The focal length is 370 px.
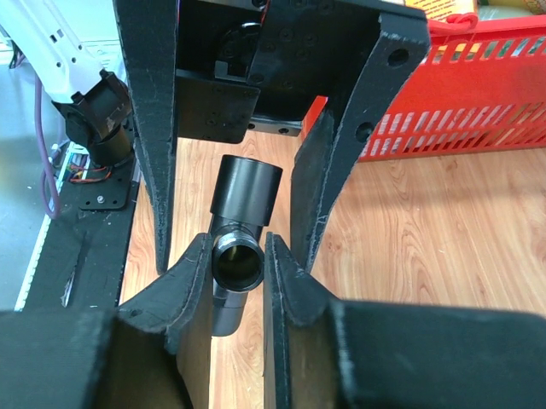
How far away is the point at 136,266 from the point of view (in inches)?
18.29

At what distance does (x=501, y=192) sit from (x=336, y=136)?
0.478 metres

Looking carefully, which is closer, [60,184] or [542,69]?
[542,69]

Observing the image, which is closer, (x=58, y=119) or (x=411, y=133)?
(x=411, y=133)

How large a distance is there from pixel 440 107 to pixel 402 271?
0.672 feet

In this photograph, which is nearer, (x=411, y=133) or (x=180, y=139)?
(x=411, y=133)

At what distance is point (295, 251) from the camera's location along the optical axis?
189mm

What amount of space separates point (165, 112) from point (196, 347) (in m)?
0.090

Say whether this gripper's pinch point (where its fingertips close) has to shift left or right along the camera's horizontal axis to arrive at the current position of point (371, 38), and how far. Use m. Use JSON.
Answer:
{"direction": "right", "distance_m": 0.056}

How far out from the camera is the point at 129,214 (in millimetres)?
502

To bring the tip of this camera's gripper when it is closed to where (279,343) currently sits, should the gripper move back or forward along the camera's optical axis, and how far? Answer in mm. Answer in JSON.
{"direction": "back", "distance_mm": 71}

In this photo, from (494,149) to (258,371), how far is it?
46.2 cm

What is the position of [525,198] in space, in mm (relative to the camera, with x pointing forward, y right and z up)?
(532, 344, 8)

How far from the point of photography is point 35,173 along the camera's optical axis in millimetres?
535

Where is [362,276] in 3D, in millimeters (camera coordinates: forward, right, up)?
(466, 109, -89)

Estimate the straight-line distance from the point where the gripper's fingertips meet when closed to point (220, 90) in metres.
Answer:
0.072

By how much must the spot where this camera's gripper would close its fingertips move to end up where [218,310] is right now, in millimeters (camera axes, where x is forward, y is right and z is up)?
(20, -5, -32)

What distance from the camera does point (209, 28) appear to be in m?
0.142

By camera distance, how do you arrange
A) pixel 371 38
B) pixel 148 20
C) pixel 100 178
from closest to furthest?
pixel 148 20 → pixel 371 38 → pixel 100 178

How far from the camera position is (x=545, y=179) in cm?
55.1

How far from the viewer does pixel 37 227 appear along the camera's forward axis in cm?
48.6

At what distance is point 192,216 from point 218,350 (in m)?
0.184

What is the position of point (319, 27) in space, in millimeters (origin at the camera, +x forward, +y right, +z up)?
(140, 17, 67)

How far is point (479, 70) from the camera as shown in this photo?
41.0 centimetres

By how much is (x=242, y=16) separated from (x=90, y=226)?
0.440 metres

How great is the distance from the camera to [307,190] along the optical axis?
181 mm

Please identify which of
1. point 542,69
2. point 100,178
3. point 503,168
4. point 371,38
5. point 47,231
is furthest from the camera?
point 503,168
